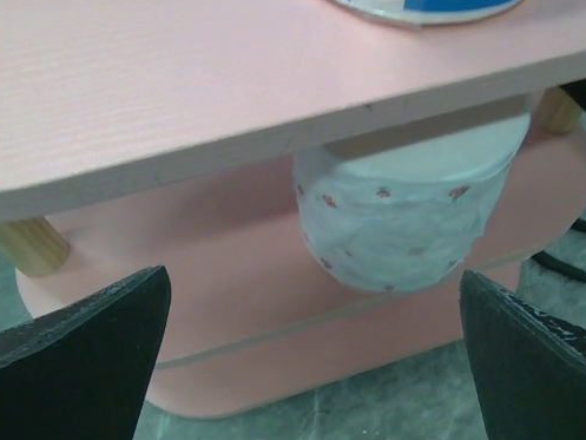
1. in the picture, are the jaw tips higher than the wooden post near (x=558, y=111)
no
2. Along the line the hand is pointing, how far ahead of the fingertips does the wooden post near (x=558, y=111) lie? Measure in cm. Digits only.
20.4
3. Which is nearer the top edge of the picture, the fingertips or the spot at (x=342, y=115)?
the spot at (x=342, y=115)
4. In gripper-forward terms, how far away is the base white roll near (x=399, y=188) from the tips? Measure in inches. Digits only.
2.6
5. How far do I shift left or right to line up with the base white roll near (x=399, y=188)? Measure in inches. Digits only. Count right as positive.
+1.3
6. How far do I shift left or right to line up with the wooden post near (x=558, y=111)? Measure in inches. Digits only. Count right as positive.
+6.4
